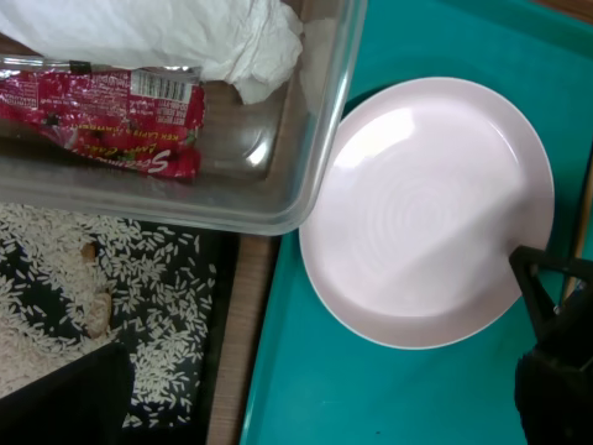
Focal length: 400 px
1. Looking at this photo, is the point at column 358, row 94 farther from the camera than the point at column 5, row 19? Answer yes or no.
yes
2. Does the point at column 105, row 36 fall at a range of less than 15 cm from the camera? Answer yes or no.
no
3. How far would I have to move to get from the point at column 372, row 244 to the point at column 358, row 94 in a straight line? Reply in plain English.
The vector from the point at column 372, row 244 to the point at column 358, row 94 has a length of 10.2 cm.
